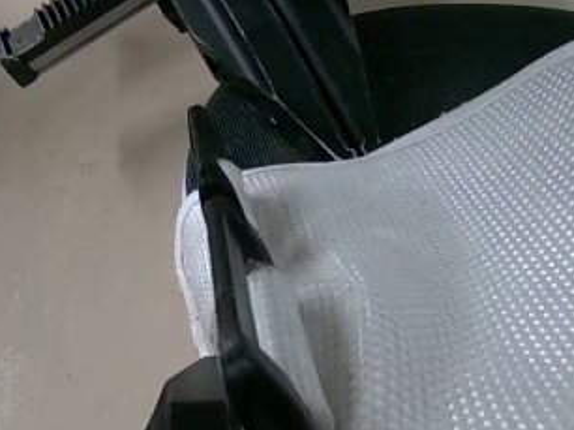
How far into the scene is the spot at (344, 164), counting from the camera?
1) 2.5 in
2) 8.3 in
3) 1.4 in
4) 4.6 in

4

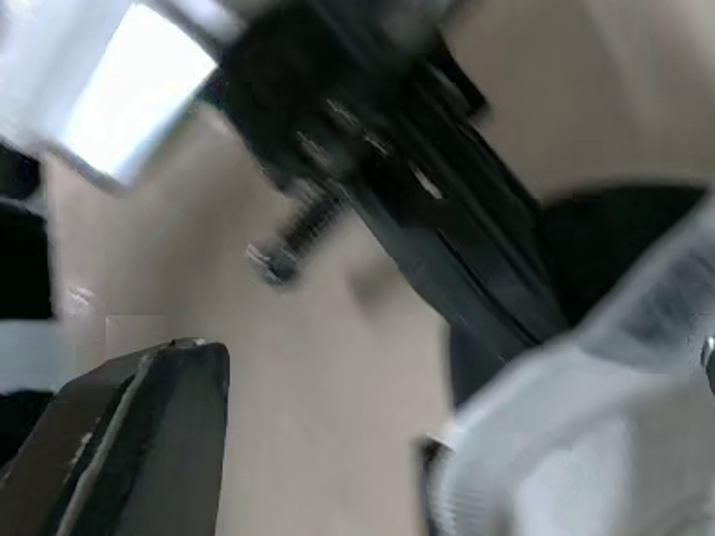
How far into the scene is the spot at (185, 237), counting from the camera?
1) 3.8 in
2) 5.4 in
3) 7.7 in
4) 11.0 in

4

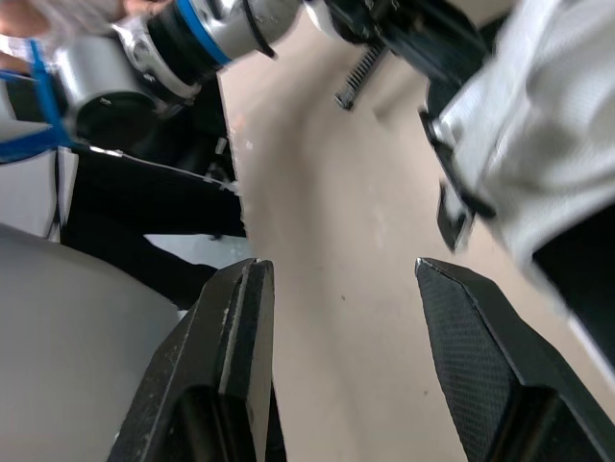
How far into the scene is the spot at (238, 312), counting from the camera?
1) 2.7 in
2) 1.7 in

1

